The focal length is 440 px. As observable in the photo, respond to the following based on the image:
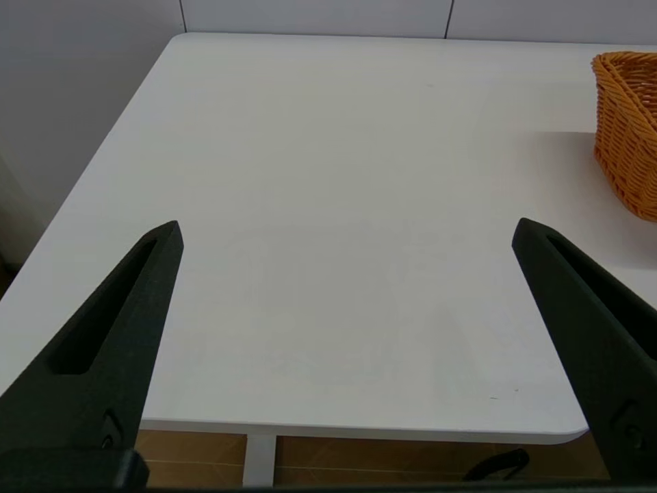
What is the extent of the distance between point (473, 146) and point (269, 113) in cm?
23.7

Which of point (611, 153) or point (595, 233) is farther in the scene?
point (611, 153)

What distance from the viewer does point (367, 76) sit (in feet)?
1.957

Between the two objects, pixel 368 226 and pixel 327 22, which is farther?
pixel 327 22

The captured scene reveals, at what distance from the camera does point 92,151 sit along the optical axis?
840 mm

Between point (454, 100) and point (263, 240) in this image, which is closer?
point (263, 240)

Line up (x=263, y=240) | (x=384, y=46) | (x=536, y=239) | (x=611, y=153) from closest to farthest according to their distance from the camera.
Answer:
(x=536, y=239) < (x=263, y=240) < (x=611, y=153) < (x=384, y=46)

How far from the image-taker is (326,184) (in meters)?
0.434

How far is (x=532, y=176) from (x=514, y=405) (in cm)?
26.2

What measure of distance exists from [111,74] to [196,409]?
0.655 metres

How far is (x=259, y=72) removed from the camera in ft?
1.931

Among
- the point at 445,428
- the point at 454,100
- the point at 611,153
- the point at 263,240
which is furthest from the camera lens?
the point at 454,100

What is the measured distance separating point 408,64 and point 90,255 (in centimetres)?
49.0

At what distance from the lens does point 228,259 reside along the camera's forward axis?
0.361 metres

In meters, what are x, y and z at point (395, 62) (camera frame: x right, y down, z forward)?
(0.094, -0.261, 0.630)

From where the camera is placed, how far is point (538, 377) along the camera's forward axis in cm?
30.2

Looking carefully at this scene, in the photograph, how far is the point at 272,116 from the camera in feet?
1.696

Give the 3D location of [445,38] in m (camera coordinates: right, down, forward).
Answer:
(0.183, -0.327, 0.697)

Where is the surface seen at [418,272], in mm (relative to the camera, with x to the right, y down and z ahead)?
(73, 22, 362)

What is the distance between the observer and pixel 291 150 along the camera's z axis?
1.543 feet

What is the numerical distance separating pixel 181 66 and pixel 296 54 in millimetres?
162

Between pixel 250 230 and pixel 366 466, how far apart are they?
0.691 meters

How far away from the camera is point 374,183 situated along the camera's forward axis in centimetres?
43.8
